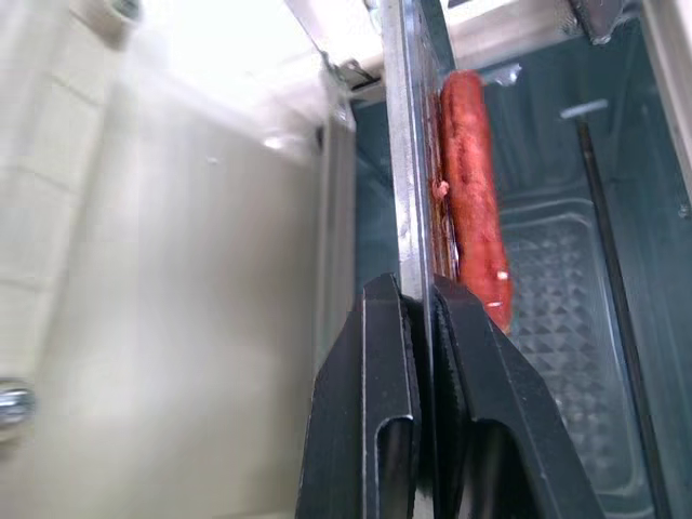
Q: what depth is point 467,188 at
(Unit: centimeters) Answer in a sentence.
A: Point 467,188 has a depth from the camera of 12.1 cm.
Q: Guess how far point 404,374 is from the lens. (Unit: centimeters) Answer in a sentence.
A: From where the picture was taken, point 404,374 is about 6.2 cm away.
Q: How far is point 357,67 from me, looking through this camera? (Unit: centimeters) Answer in a sentence.
A: From the lens, point 357,67 is about 23.9 cm away.
